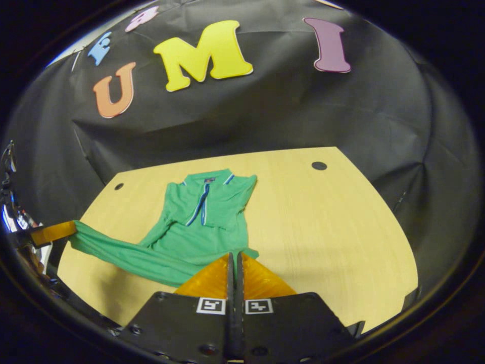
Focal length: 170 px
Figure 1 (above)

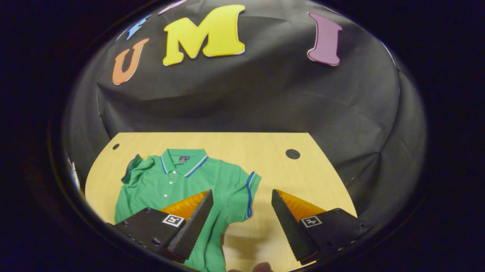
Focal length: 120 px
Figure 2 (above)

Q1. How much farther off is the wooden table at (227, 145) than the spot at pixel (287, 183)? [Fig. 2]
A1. I'd say 12.8 cm.

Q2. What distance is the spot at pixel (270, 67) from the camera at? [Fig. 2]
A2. It's roughly 33.9 cm from the lens.

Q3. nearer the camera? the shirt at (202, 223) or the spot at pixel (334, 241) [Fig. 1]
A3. The spot at pixel (334, 241), by the look of it.

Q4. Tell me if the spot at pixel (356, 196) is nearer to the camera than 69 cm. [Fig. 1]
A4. yes

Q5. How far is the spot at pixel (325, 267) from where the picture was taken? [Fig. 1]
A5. Its depth is about 24.5 cm.

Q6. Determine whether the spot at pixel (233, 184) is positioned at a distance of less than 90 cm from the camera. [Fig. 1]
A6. yes

